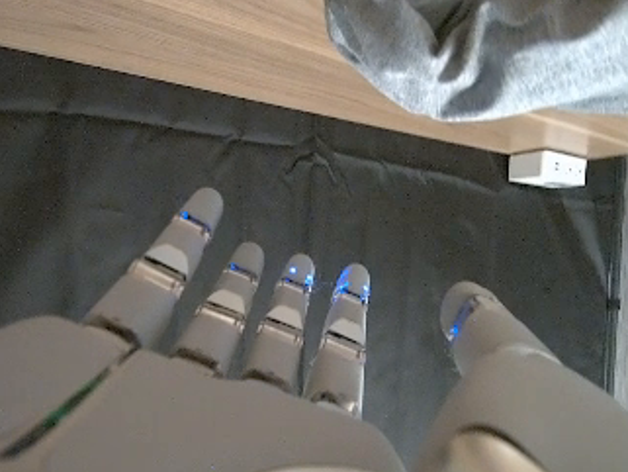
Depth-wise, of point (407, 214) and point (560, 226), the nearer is point (407, 214).
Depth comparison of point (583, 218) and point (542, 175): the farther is point (583, 218).
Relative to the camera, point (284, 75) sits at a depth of 0.497 m.
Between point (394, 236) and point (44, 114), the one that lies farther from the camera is point (394, 236).
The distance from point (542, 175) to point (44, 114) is 0.788 m.
